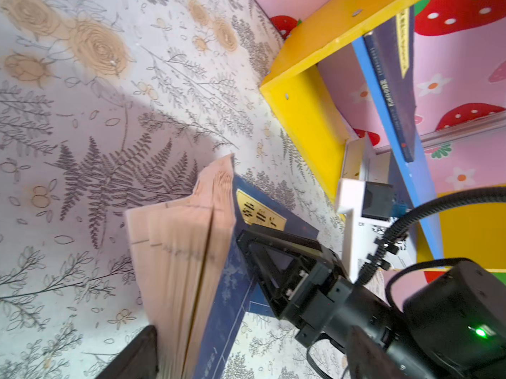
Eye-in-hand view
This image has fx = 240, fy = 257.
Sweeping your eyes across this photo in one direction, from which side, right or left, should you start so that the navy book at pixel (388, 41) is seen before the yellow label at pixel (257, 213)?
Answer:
right
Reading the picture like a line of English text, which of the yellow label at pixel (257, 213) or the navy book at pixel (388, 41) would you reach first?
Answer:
the yellow label
